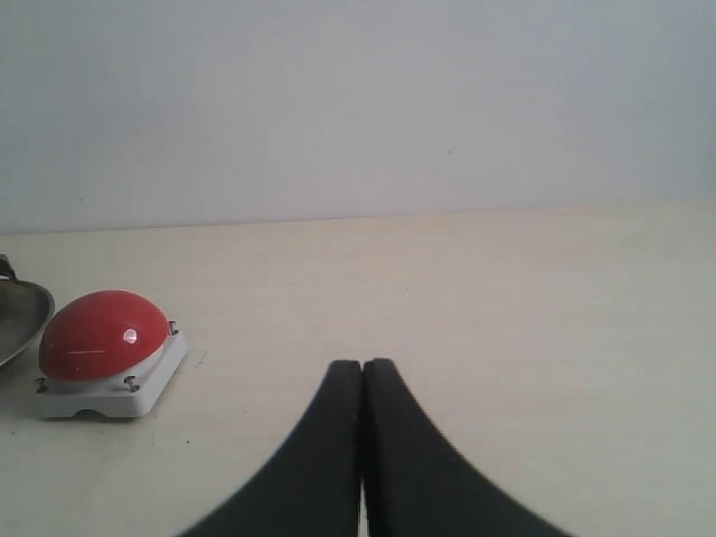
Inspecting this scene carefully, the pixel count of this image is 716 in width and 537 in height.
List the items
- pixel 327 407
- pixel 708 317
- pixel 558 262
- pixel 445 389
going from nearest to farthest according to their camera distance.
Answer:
1. pixel 327 407
2. pixel 445 389
3. pixel 708 317
4. pixel 558 262

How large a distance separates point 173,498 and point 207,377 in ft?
0.368

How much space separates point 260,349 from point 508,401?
0.206 m

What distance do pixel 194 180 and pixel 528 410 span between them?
1.584 feet

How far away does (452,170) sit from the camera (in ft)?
2.243

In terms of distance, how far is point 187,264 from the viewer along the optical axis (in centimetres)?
61.8

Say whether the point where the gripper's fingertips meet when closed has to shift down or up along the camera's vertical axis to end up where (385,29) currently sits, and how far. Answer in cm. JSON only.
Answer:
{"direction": "up", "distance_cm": 27.2}

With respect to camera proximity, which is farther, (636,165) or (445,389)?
(636,165)

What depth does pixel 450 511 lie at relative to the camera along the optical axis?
0.214ft

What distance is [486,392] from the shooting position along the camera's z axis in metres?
0.409

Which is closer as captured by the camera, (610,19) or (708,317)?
(708,317)

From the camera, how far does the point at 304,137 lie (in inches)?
26.07

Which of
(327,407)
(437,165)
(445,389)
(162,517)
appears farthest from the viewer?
(437,165)

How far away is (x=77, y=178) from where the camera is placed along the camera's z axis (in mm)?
689

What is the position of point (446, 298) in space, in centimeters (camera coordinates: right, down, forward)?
(8.7, 4.8, 52.5)

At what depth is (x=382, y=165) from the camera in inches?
26.75

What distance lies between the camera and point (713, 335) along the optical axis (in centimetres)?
45.8

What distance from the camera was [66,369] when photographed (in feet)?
1.280

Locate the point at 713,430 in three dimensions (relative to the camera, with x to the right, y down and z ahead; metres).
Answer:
(0.237, 0.121, 0.369)

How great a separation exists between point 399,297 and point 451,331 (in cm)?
7.3

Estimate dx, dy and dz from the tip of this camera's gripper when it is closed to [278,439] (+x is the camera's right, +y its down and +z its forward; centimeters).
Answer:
(-5.5, 9.7, 25.9)

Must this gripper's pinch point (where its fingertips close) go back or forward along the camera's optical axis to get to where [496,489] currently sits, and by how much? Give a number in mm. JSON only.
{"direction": "back", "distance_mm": 48}

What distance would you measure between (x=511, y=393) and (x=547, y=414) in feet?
0.095

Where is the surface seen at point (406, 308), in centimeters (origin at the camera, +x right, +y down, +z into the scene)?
(4.7, 5.6, 51.4)

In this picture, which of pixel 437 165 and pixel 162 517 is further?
pixel 437 165

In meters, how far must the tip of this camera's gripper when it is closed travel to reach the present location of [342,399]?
0.025

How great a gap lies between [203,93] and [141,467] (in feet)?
1.386
